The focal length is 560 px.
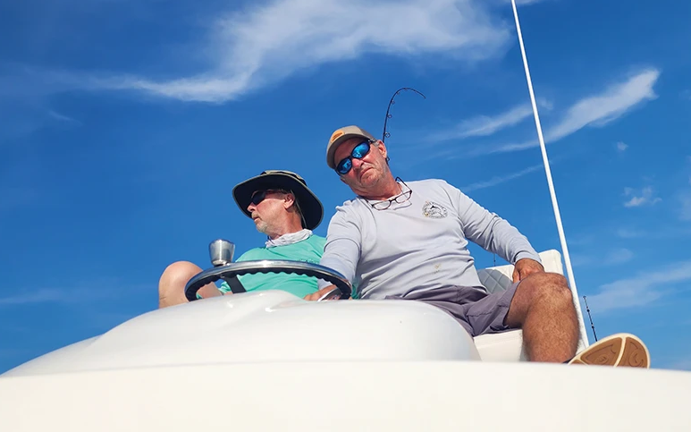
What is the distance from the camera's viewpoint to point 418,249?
244 centimetres

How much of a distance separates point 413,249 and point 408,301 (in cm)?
141

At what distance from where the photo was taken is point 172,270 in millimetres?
2282

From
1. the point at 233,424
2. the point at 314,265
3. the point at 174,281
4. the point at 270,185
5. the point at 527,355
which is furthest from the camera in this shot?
the point at 270,185

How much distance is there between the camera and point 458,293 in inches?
90.6

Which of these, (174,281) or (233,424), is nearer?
(233,424)

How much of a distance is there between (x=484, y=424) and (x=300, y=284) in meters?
2.31

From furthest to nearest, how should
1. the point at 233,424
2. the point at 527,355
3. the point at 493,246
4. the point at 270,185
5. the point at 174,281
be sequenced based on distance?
the point at 270,185 → the point at 493,246 → the point at 174,281 → the point at 527,355 → the point at 233,424

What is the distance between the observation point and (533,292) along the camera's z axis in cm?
188

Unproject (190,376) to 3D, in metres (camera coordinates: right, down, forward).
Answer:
(-0.16, 0.17, 0.58)

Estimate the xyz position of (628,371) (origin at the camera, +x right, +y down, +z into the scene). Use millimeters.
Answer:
(281, 154, 557)

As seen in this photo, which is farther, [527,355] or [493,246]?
[493,246]

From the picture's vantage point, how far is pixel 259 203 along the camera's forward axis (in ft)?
11.2

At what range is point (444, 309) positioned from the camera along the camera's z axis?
2.21 meters

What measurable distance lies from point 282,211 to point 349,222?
3.09ft

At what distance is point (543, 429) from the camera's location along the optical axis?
51cm

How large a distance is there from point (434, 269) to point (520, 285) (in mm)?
483

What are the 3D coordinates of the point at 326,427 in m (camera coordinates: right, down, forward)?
(-0.02, 0.20, 0.53)

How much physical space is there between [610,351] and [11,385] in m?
1.17

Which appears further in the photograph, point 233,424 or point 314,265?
point 314,265

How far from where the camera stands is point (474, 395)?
54 cm

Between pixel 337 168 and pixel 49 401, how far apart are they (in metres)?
2.34

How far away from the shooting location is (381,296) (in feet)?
7.98
